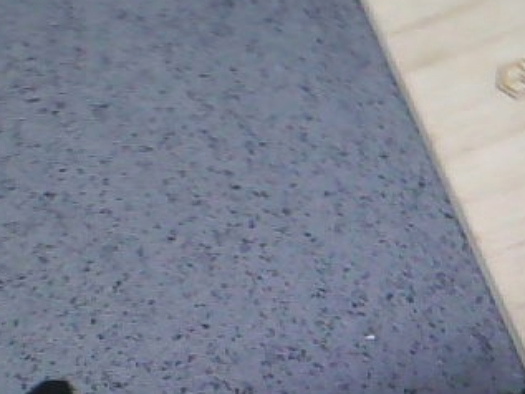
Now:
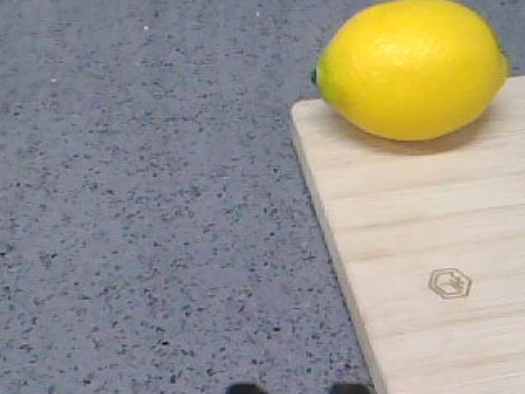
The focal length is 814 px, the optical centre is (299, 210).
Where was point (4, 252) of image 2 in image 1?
[55, 110]
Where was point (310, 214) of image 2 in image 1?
[356, 8]
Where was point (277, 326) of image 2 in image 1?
[344, 151]
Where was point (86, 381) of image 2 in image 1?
[171, 238]
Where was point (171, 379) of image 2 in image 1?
[250, 225]
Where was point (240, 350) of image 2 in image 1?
[311, 183]
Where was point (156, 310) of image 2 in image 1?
[219, 151]
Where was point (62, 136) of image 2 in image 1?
out of view
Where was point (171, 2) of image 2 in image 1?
out of view
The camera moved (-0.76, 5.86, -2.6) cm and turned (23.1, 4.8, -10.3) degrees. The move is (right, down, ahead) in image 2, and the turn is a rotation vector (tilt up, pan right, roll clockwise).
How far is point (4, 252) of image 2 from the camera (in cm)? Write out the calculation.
Same point in image 1: (55, 110)
Lens distortion: small
Without the rotation = (55, 110) rotated by (-23.1, -4.8, 10.3) degrees = (-36, 393)
Parallax in y = 393 - 252 = 141 px
Pixels from centre = 393 - 210 = 183 px
Depth = (focal length · move down - pixels from centre · move ahead) / parallax = (814 · 5.86 - 183 · (-2.6)) / 141 = (4770.04 - (-475.8)) / 141 = 5245.84 / 141 = 37.2 cm
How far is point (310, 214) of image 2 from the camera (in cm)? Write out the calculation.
Same point in image 1: (356, 8)
Lens distortion: small
Without the rotation = (356, 8) rotated by (-23.1, -4.8, 10.3) degrees = (292, 347)
Parallax in y = 347 - 214 = 133 px
Pixels from centre = 347 - 210 = 137 px
Depth = (focal length · move down - pixels from centre · move ahead) / parallax = (814 · 5.86 - 137 · (-2.6)) / 133 = (4770.04 - (-356.2)) / 133 = 5126.24 / 133 = 38.5 cm
